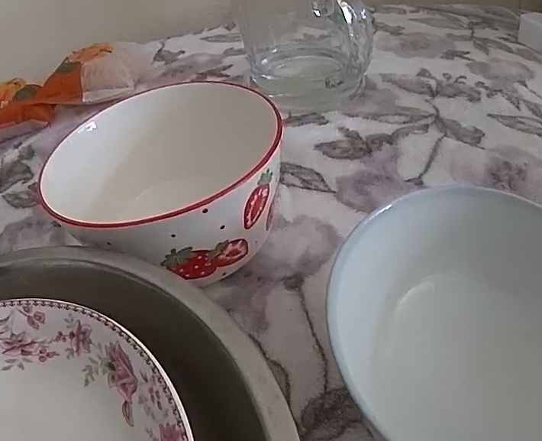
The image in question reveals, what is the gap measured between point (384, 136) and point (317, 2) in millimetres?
90

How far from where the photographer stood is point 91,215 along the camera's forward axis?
23.0 cm

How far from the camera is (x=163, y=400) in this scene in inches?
4.80

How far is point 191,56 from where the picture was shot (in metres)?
0.43

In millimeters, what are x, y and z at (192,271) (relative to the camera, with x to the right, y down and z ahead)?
(-33, 22, 198)

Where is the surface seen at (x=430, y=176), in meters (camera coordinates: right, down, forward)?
(0.091, -0.029, 0.258)

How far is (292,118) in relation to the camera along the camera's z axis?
1.026 ft

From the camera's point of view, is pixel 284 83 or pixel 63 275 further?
pixel 284 83

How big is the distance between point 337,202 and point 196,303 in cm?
12.7

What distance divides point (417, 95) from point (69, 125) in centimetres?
27.0

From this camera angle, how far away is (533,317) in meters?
0.16

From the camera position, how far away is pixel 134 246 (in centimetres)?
17.5

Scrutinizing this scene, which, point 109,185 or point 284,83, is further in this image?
point 284,83

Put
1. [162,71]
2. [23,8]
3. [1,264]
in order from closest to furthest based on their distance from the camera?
[1,264], [162,71], [23,8]

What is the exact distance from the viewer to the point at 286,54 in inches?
11.73

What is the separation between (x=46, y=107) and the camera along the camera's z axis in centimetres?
36.4

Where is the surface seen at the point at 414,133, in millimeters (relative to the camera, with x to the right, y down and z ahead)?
(92, -59, 288)

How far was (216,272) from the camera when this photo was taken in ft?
0.68

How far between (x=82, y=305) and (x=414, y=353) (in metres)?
0.12

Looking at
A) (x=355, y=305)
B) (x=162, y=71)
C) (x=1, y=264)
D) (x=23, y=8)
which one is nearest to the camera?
(x=355, y=305)

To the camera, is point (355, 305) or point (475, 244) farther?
point (475, 244)

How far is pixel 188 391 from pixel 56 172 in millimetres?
139

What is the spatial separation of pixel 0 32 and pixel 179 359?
505 millimetres
